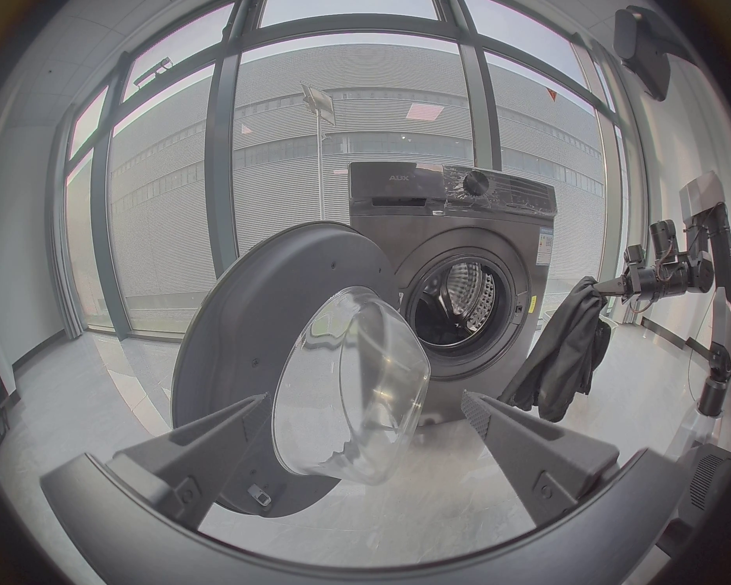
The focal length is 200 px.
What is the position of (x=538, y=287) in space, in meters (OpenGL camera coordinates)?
(0.529, 0.017, -0.505)

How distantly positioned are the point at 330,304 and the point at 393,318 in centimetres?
12.8

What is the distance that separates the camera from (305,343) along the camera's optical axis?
0.657 feet

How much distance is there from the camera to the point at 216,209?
34.55 inches

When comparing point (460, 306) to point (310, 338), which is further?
point (460, 306)

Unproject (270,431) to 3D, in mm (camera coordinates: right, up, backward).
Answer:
(-95, -140, -168)

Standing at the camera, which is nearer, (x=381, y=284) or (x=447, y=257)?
(x=381, y=284)

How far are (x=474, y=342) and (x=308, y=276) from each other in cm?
61.8

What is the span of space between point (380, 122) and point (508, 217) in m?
0.932

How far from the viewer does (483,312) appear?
631 millimetres

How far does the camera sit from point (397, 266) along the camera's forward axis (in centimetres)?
47.5

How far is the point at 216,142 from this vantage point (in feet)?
2.545

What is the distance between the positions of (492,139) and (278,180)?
119.1 cm

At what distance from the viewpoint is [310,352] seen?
0.206 meters

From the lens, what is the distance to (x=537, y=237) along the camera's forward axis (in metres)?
0.457

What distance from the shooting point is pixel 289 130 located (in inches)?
35.79

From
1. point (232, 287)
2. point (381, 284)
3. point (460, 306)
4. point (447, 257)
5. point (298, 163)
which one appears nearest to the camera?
point (232, 287)
